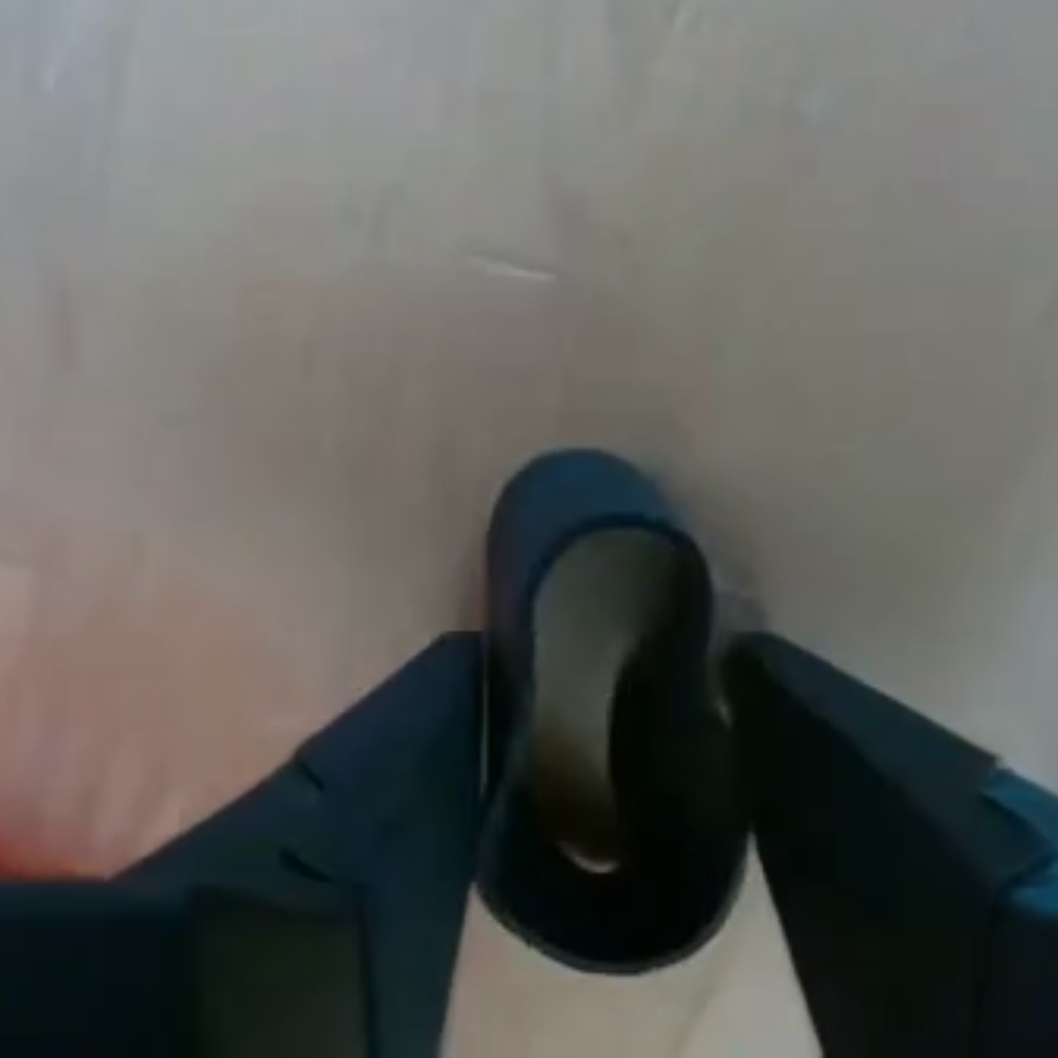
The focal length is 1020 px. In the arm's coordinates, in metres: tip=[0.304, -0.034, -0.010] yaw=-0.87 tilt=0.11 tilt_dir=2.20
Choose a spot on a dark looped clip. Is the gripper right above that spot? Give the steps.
Dark looped clip: pixel (598, 711)
Spot straight below the gripper: (608, 679)
Gap right in the image ≈ -0.001 m
Gap up in the image ≈ -0.002 m
Image right, in the arm's axes = (cos(yaw), sin(yaw)) = (cos(-0.87), sin(-0.87)) = (0.645, -0.764)
Image up, in the arm's axes = (-sin(yaw), cos(yaw)) = (0.764, 0.645)
Move = gap right · image right + gap up · image up = -0.001 · (0.645, -0.764) + (-0.002) · (0.764, 0.645) = (-0.002, -0.001) m
Goal = tip + move = (0.304, -0.034) + (-0.002, -0.001) = (0.302, -0.035) m
Distance to move = √((-0.002)² + (-0.001)²) = 0.002 m
Lined up (within 0.02 m)? 0.002 < 0.02, so yes
